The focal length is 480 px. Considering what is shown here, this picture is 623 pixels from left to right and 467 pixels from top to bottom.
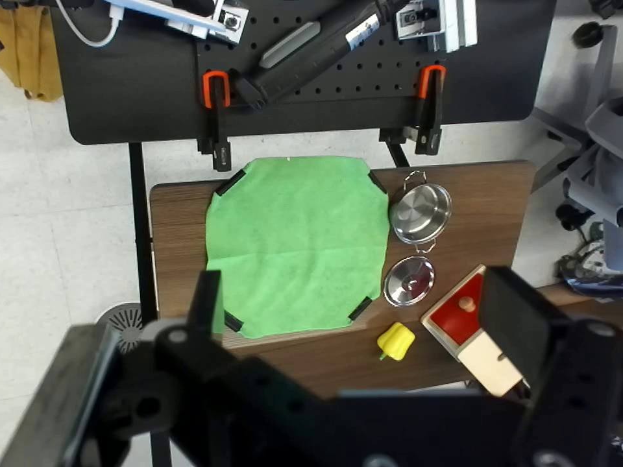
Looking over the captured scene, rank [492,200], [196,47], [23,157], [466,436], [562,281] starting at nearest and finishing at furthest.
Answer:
[466,436] < [196,47] < [492,200] < [23,157] < [562,281]

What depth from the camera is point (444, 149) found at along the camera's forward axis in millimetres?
1593

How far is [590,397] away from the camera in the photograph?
0.307ft

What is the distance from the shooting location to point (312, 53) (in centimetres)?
59.7

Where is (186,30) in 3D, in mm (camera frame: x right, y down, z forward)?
(-146, -238, 548)

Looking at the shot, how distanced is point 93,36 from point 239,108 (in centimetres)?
19.4

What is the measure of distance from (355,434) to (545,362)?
0.260 feet

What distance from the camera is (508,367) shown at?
81.3 cm

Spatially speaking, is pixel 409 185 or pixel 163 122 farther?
pixel 409 185

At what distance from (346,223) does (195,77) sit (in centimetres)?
31.6

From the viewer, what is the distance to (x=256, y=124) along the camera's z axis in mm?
648

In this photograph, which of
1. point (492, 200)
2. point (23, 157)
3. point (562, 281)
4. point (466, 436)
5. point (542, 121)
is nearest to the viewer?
point (466, 436)

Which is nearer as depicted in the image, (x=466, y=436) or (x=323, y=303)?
(x=466, y=436)

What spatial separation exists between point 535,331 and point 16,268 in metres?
1.450

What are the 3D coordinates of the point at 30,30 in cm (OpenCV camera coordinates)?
(-59.2, -42.9, 96.2)

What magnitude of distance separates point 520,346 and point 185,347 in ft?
0.317

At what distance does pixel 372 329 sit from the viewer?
2.798ft

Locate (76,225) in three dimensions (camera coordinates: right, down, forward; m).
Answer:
(-0.662, -0.023, 1.293)

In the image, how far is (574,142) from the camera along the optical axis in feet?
4.682

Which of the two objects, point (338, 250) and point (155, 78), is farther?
point (338, 250)

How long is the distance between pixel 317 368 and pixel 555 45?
1.305 meters

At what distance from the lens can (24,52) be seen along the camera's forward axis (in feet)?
3.219

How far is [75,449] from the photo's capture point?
0.255 ft
